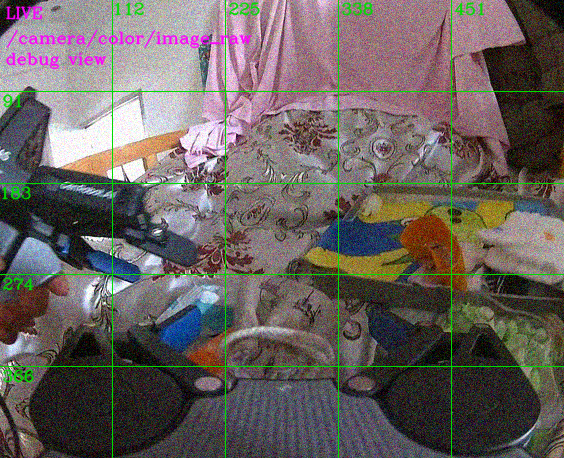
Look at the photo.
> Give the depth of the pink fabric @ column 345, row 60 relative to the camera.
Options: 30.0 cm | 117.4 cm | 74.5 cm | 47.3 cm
74.5 cm
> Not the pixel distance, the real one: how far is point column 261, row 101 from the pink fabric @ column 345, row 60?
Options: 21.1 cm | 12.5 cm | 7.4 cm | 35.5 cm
35.5 cm
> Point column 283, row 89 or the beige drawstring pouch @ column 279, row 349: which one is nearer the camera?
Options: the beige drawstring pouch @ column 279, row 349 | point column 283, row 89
the beige drawstring pouch @ column 279, row 349
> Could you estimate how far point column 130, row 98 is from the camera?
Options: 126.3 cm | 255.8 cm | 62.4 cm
126.3 cm
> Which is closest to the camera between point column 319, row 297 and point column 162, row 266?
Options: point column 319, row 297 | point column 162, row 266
point column 319, row 297
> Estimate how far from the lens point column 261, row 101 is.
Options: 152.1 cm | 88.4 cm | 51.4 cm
88.4 cm
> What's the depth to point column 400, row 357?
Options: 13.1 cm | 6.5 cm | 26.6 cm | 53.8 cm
6.5 cm
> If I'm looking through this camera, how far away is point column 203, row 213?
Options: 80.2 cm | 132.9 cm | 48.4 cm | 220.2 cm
48.4 cm
